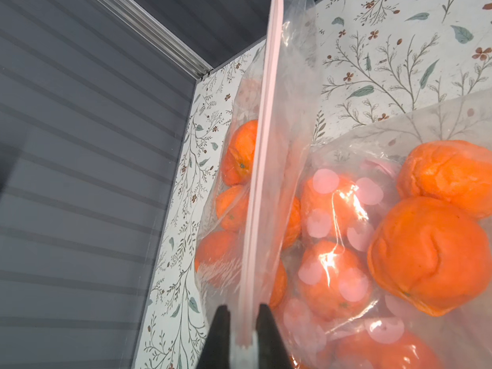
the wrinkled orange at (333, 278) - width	54 millimeters.
